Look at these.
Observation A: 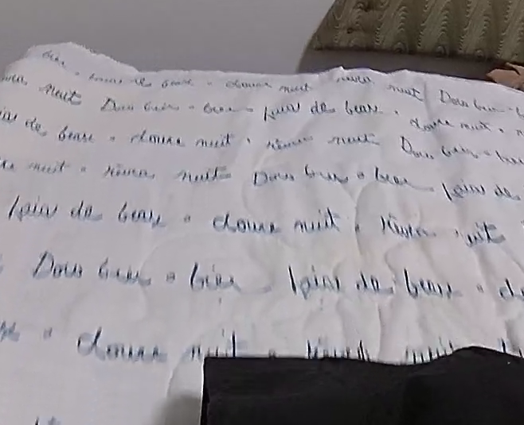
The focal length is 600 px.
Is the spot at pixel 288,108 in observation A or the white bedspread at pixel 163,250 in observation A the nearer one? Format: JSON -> {"value": "white bedspread at pixel 163,250 in observation A"}
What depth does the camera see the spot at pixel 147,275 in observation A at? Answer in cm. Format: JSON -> {"value_cm": 35.6}
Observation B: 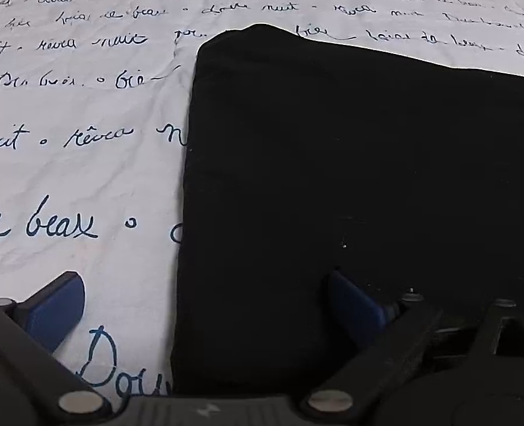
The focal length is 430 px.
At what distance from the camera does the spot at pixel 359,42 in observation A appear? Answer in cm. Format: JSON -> {"value_cm": 100.4}
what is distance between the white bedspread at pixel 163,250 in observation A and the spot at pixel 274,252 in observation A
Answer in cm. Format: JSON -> {"value_cm": 7.1}
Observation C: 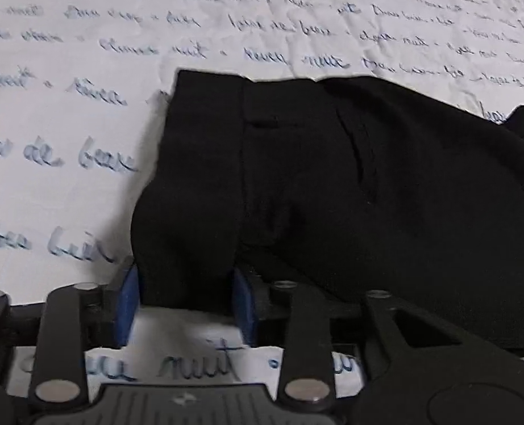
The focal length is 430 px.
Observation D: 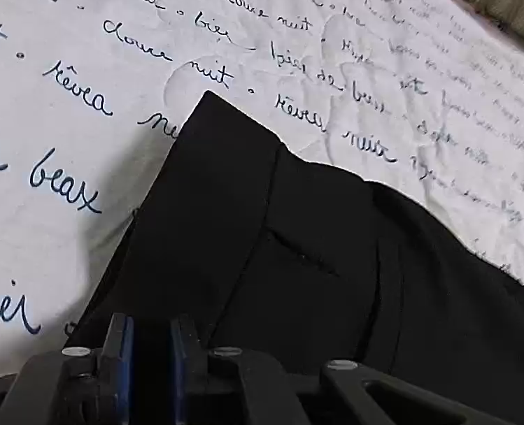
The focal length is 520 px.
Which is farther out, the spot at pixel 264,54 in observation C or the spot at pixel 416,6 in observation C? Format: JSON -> {"value": "spot at pixel 416,6 in observation C"}
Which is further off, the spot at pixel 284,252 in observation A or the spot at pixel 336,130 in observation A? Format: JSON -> {"value": "spot at pixel 336,130 in observation A"}
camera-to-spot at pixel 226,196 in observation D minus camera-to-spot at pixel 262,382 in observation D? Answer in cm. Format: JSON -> {"value_cm": 12.1}
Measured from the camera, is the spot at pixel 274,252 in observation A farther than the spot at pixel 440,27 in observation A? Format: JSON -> {"value": false}
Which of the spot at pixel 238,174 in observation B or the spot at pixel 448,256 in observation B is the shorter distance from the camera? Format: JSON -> {"value": "spot at pixel 448,256 in observation B"}
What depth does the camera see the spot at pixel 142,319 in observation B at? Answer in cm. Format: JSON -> {"value_cm": 14.5}
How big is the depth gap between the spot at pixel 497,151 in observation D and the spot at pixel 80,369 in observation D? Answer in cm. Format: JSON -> {"value_cm": 38.0}
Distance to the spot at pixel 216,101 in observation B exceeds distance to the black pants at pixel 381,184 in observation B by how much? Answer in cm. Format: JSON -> {"value_cm": 3.8}
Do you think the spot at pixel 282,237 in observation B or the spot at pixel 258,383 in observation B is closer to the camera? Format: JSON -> {"value": "spot at pixel 258,383 in observation B"}
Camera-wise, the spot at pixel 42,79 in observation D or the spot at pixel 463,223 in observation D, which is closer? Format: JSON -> {"value": "spot at pixel 42,79 in observation D"}
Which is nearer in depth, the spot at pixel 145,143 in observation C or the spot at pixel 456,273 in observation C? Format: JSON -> {"value": "spot at pixel 456,273 in observation C"}
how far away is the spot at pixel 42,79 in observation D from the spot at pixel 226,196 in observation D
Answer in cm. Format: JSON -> {"value_cm": 12.0}
